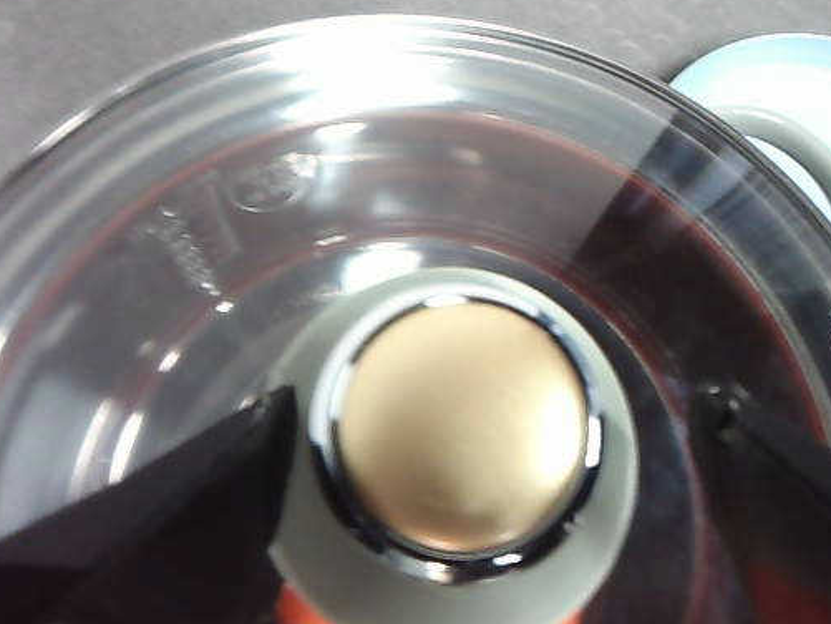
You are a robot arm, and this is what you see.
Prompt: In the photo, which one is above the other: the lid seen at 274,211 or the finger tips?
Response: the lid seen at 274,211

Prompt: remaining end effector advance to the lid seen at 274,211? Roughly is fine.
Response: 0.09 m

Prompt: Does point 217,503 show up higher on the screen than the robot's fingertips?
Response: no

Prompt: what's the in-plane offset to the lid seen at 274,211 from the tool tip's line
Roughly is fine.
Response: left: 0.06 m and up: 0.01 m

